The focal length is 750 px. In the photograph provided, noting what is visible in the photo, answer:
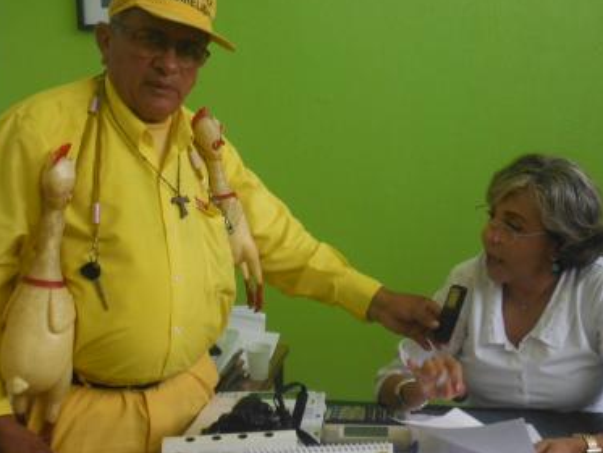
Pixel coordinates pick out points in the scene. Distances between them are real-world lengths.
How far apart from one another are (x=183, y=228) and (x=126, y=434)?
0.34 metres

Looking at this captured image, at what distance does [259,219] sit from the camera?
1.52 m

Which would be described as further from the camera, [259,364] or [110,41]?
[259,364]

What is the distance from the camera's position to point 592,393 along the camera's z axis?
1616mm

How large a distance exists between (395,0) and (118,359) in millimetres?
1766

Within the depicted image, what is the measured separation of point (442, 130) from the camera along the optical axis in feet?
8.47

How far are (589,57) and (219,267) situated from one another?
5.54 feet

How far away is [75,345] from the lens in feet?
3.89

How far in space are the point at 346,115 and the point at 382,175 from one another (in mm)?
247

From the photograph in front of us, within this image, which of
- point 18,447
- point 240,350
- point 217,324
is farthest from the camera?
point 240,350

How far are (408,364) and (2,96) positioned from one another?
82.7 inches

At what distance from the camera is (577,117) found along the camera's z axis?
2.47 m

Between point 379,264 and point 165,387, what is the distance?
1.54m

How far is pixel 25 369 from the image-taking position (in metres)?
1.11

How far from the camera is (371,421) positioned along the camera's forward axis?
1.38m

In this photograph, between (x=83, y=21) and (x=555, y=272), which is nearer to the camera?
(x=555, y=272)

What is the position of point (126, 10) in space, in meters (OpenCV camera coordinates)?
(-0.27, -0.34, 1.19)

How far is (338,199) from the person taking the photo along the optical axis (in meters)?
2.71

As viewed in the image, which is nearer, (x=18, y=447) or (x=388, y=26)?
(x=18, y=447)

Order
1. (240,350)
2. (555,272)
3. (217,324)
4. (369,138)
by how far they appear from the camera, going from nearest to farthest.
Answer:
1. (217,324)
2. (555,272)
3. (240,350)
4. (369,138)

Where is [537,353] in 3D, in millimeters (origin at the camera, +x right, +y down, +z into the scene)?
(518, 279, 1611)

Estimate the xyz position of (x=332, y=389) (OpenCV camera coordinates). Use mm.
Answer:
(118, 620, 2837)

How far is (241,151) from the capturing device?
276 centimetres
